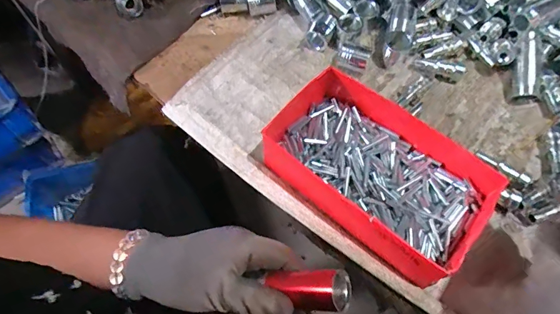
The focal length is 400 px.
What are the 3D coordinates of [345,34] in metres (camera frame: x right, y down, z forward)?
(0.074, -0.139, 0.452)

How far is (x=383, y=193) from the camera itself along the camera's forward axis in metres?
0.362

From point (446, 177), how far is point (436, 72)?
5.29 inches

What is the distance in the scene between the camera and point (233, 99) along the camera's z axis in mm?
437

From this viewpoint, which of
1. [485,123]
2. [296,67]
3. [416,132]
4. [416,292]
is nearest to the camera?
[416,292]

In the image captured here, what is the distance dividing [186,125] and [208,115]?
0.99 inches

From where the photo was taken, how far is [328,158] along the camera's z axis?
378mm

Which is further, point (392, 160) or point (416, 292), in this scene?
point (392, 160)

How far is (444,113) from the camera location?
42.2 cm

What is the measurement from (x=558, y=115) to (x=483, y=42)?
4.27 inches

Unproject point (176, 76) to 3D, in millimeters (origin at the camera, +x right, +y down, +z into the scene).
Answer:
(-123, -96, 475)

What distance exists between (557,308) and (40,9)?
59.7 centimetres

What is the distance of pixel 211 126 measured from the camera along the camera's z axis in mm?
410

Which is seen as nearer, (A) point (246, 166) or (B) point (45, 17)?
(A) point (246, 166)

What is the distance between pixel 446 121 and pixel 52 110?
1.032 meters

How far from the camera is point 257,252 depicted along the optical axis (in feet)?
1.047

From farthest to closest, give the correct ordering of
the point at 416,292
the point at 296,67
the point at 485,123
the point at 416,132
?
the point at 296,67 > the point at 485,123 > the point at 416,132 > the point at 416,292

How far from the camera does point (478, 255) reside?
0.364 m

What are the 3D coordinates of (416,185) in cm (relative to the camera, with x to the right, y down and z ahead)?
(12.4, 2.6, 36.1)

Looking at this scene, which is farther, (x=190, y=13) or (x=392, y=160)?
(x=190, y=13)

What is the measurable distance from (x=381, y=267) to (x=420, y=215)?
5.8cm

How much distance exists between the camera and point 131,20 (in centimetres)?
48.1

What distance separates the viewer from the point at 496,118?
42.0cm
